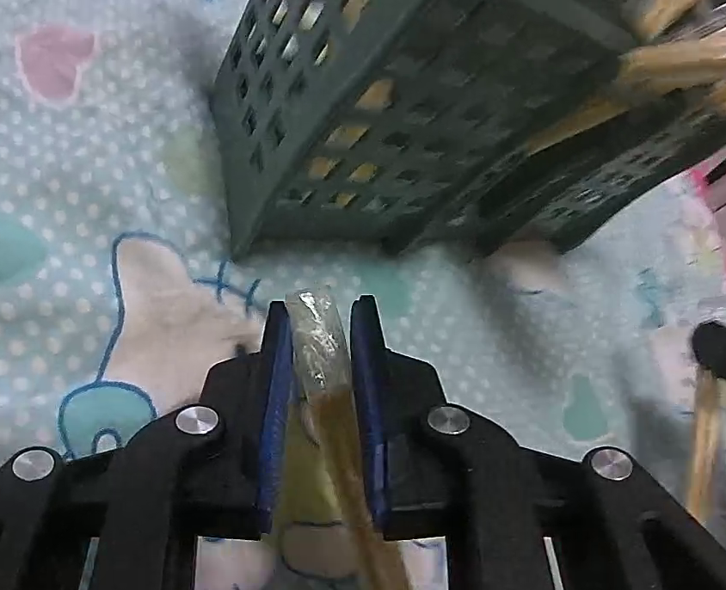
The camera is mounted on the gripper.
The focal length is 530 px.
Distance of the dark green lattice utensil holder at (400, 95) from the lens?
A. 50.3 cm B. 4.9 cm C. 10.7 cm D. 23.2 cm
-> C. 10.7 cm
Which is the more distant of the point at (317, 43) and the point at (171, 14)?
A. the point at (317, 43) B. the point at (171, 14)
-> B. the point at (171, 14)
What's the camera depth reading for the point at (45, 136)?
A. 29.3 cm B. 8.6 cm C. 12.9 cm D. 19.4 cm
-> C. 12.9 cm
